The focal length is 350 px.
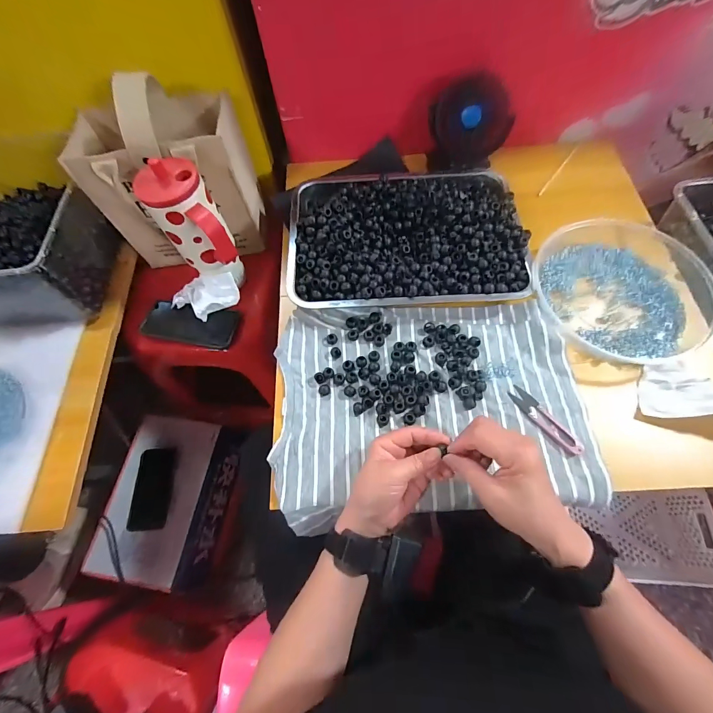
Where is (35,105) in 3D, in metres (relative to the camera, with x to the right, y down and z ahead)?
(-0.928, -0.727, 1.025)

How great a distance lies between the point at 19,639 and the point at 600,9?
131.0 centimetres

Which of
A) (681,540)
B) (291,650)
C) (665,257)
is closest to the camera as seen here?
(291,650)

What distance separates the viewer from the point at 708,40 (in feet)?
1.713

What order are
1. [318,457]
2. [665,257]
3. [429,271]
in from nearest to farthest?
1. [318,457]
2. [429,271]
3. [665,257]

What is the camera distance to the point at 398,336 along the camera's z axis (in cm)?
49.9

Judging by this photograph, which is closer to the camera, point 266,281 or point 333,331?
point 333,331

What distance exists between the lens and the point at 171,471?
790mm

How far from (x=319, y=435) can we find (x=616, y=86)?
718 mm

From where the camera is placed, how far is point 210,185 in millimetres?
552

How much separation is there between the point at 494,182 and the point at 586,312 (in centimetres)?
25.1

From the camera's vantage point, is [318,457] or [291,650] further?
[318,457]

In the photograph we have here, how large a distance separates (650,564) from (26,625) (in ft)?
4.139

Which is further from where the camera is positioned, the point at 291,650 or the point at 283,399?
the point at 283,399

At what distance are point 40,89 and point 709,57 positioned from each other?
1.567 meters

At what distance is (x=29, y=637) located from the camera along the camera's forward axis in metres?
0.607

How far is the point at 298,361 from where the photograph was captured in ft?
1.617

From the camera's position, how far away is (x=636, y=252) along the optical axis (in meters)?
0.538

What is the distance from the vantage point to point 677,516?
32.12 inches

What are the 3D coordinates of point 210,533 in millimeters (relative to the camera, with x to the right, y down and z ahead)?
(-326, 395, 790)

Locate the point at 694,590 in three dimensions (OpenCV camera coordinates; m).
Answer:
(0.757, 0.524, 0.792)

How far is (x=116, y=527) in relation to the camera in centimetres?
73.0

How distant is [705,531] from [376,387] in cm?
86.1
